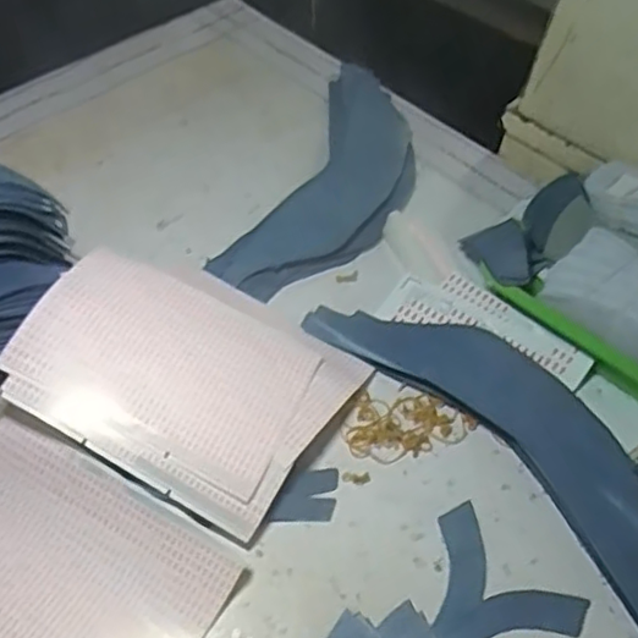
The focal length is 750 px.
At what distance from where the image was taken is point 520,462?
602 millimetres

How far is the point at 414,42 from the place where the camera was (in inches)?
44.23

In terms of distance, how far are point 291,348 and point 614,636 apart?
0.31m

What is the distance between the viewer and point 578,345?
25.73 inches

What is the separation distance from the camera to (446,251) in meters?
0.72

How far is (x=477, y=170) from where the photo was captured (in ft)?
2.72

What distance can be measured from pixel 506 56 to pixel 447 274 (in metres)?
0.54

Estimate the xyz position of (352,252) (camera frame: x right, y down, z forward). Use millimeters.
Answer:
(32, -63, 723)

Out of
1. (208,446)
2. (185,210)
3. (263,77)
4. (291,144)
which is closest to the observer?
(208,446)

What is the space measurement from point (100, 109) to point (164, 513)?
1.642ft

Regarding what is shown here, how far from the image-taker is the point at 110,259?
597 mm

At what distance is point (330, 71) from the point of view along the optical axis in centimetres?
91.2

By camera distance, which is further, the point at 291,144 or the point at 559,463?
the point at 291,144

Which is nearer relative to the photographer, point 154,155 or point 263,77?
point 154,155

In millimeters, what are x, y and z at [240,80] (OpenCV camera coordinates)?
(-92, -278, 896)

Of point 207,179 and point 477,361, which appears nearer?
point 477,361

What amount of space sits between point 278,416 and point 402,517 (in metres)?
0.12

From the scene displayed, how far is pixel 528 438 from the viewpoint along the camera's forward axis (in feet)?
2.00

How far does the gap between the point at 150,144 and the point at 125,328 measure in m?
0.31

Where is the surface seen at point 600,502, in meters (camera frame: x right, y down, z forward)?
(0.214, 0.140, 0.577)

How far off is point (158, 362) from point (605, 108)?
48.7cm

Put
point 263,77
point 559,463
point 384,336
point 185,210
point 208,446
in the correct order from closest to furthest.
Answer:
1. point 208,446
2. point 559,463
3. point 384,336
4. point 185,210
5. point 263,77

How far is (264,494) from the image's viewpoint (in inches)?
20.80
